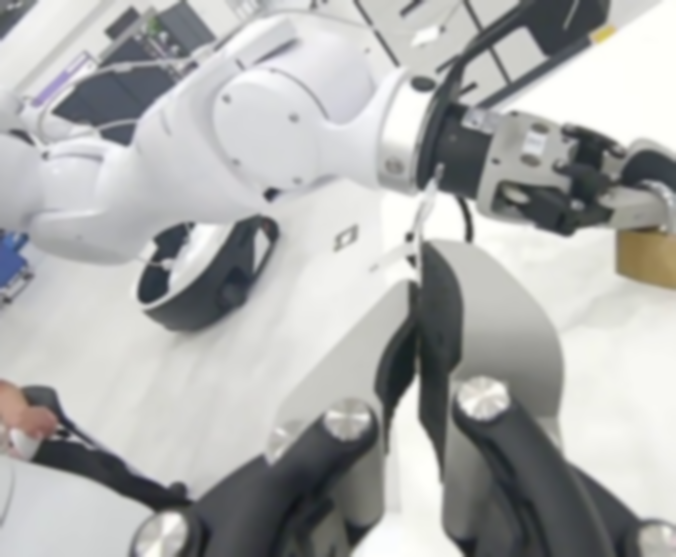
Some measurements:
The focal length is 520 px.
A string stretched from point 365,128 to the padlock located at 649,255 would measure 191 millimeters.
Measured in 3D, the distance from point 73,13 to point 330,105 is 6354 millimeters.
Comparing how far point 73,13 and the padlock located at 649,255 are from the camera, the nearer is the padlock located at 649,255.
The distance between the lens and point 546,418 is 91 millimeters.
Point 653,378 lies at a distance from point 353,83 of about 247 millimeters.
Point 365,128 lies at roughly 307 millimeters from the camera.
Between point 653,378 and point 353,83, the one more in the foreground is point 653,378.
